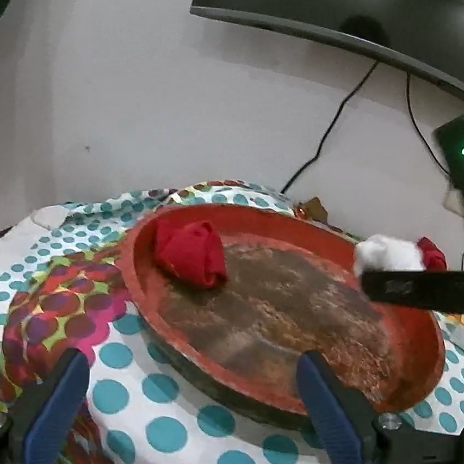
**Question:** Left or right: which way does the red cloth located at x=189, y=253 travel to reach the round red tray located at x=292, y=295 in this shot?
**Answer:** right

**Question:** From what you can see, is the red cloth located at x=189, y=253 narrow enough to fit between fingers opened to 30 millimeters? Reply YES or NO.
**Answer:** NO

